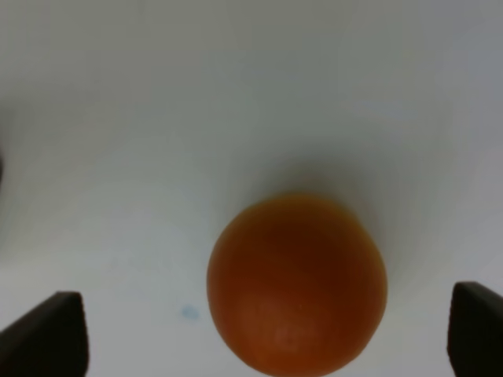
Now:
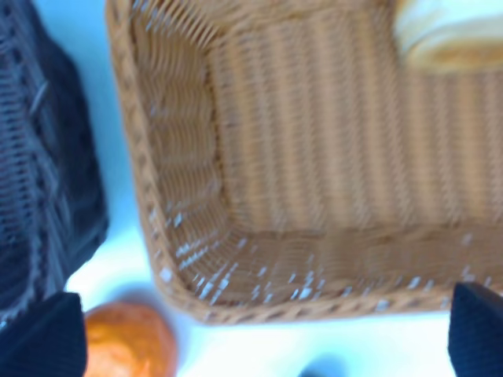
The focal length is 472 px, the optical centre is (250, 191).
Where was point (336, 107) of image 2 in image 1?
out of view
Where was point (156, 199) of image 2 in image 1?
out of view
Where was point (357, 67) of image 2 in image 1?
out of view
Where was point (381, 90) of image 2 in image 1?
out of view
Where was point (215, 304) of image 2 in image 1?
out of view
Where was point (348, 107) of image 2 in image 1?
out of view
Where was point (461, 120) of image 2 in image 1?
out of view
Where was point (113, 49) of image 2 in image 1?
out of view
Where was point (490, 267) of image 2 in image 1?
out of view
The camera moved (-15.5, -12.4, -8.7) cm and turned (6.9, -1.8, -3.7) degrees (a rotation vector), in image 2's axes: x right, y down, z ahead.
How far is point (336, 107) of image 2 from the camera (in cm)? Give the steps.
Match in image 1: out of view, so can't triangulate
Depth by eye ~ 29.3 cm
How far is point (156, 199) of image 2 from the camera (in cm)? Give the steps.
Match in image 1: out of view, so can't triangulate
Depth by eye ~ 25.5 cm
